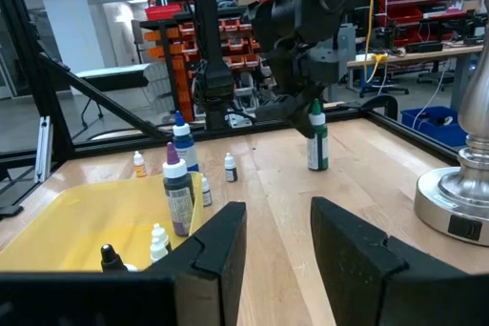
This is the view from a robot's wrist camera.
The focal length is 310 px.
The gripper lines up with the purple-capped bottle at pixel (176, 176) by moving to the left.
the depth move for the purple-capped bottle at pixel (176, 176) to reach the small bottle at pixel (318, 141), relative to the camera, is farther
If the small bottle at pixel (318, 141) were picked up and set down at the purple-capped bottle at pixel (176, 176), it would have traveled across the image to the left.
